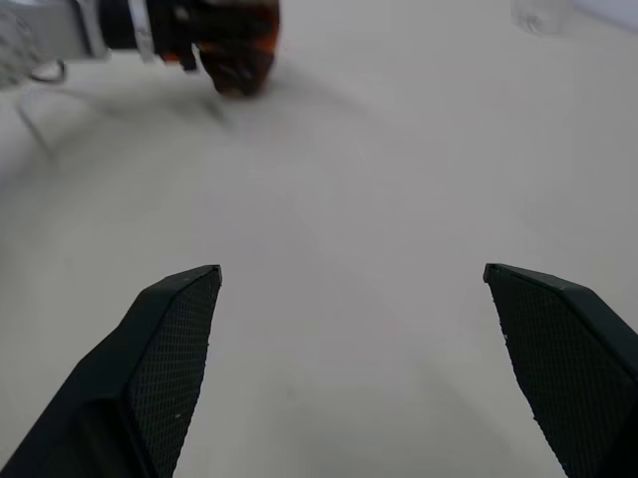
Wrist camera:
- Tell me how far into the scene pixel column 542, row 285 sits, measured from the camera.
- 7.9 centimeters
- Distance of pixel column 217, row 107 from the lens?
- 39.0 centimeters
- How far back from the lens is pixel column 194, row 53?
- 34.8 centimeters
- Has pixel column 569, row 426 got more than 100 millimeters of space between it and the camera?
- No
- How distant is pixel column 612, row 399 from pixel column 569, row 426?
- 1.3 centimeters
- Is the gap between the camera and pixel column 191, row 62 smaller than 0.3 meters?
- No
